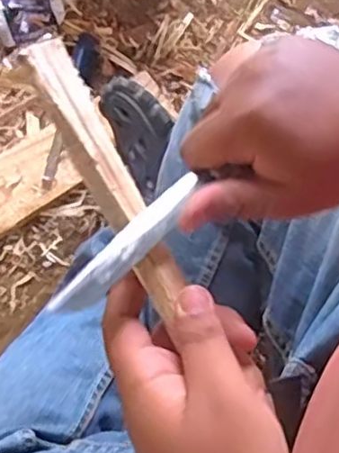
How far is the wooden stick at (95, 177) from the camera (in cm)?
34.9
